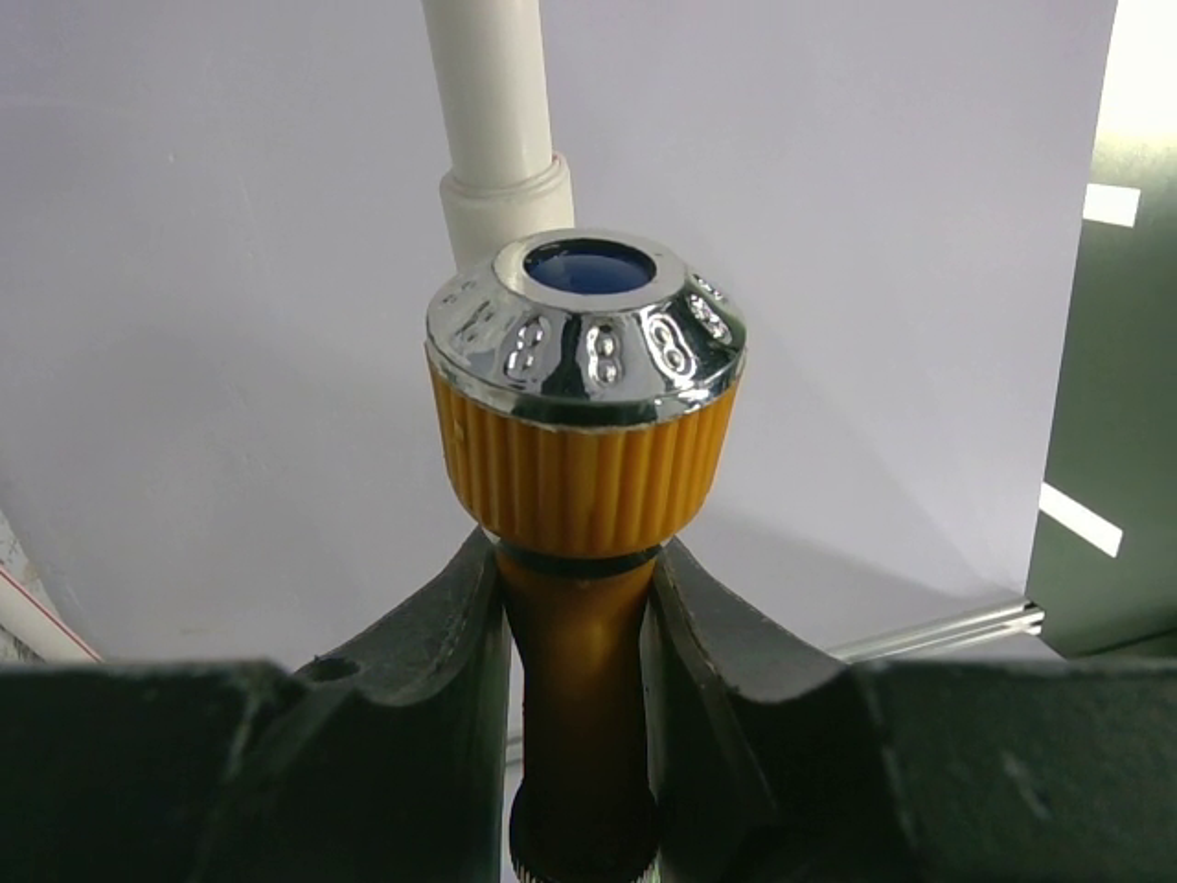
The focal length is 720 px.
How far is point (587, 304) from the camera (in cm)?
9.1
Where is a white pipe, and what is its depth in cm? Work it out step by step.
Location: (504, 188)
Edge pixels: (446, 134), (549, 124)
Apparent span = √((549 − 446)² + (134 − 124)²) = 103 px
Real span ≈ 2.5 cm
Depth = focal length × real span ÷ apparent span = 720 × 2.5 ÷ 103 = 17.5 cm
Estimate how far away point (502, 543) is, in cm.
10.8
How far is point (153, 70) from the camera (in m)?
0.457
